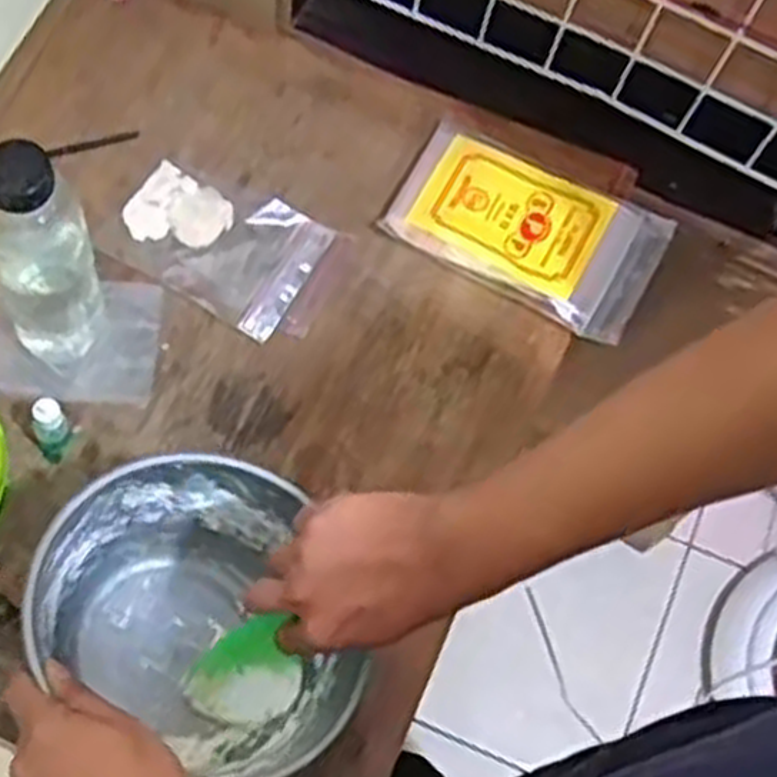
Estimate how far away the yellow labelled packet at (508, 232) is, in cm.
81.2
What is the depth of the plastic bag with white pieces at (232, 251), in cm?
80.5
